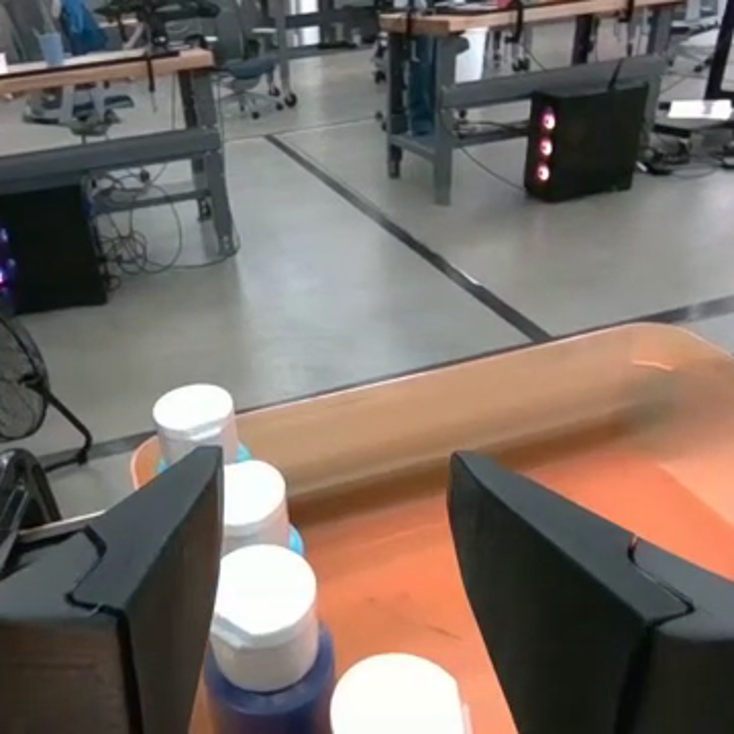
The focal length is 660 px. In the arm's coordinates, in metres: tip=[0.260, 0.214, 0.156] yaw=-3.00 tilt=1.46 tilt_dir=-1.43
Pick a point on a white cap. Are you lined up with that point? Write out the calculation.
White cap: at (396, 700)
Spot straight below the gripper: (326, 688)
Error right in the picture ~ 0.014 m
Error up in the picture ~ -0.003 m
Picture right, in the arm's axes = (cos(yaw), sin(yaw)) = (cos(-3.00), sin(-3.00)) = (-0.990, -0.141)
Picture up, in the arm's axes = (-sin(yaw), cos(yaw)) = (0.141, -0.990)
Move = error right * picture right + error up * picture up = 0.014 * (-0.990, -0.141) + (-0.003) * (0.141, -0.990) = (-0.014, 0.001) m
New position = tip + move = (0.260, 0.214) + (-0.014, 0.001) = (0.246, 0.215) m
Length of the move = sqrt((-0.014)**2 + 0.001**2) = 0.014 m
Lined up (within 0.02 m)? 0.014 < 0.02, so yes
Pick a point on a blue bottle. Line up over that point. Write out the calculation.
Blue bottle: at (266, 651)
Spot straight below the gripper: (326, 688)
Error right in the picture ~ -0.012 m
Error up in the picture ~ 0.014 m
Picture right, in the arm's axes = (cos(yaw), sin(yaw)) = (cos(-3.00), sin(-3.00)) = (-0.990, -0.141)
Picture up, in the arm's axes = (-sin(yaw), cos(yaw)) = (0.141, -0.990)
Move = error right * picture right + error up * picture up = -0.012 * (-0.990, -0.141) + 0.014 * (0.141, -0.990) = (0.014, -0.012) m
New position = tip + move = (0.260, 0.214) + (0.014, -0.012) = (0.274, 0.202) m
Length of the move = sqrt(0.014**2 + (-0.012)**2) = 0.018 m
Lined up already (within 0.02 m)? 0.018 < 0.02, so yes
